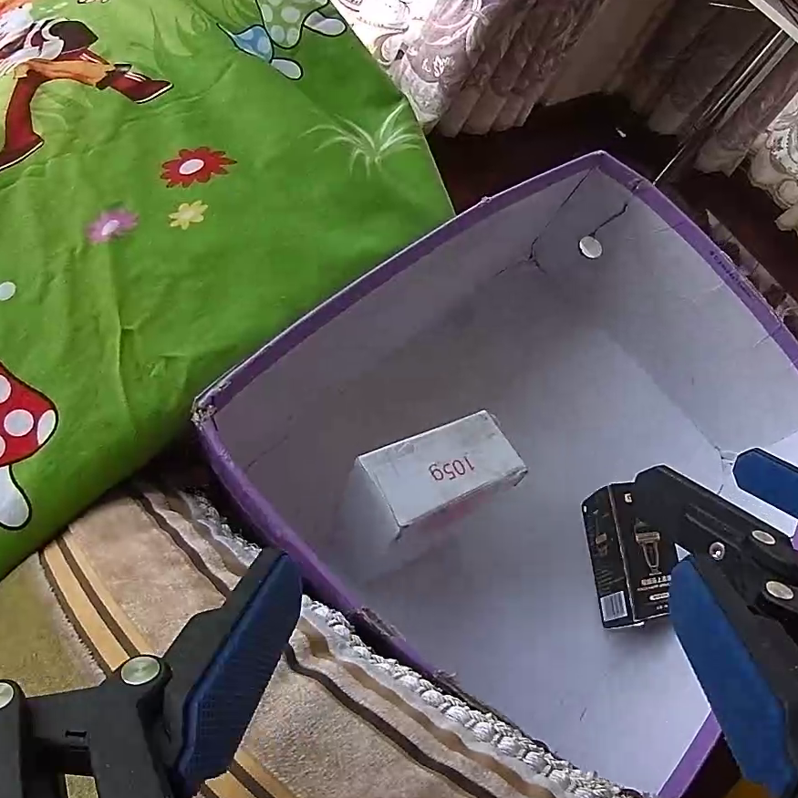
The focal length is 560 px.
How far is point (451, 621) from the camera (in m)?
0.277
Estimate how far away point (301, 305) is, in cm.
21.5
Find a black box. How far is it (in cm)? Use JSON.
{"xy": [627, 560], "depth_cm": 30.8}
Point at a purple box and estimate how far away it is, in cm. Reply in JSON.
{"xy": [783, 340], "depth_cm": 33.7}
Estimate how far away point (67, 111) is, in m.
0.209
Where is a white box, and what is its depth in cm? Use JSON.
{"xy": [440, 473], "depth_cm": 22.0}
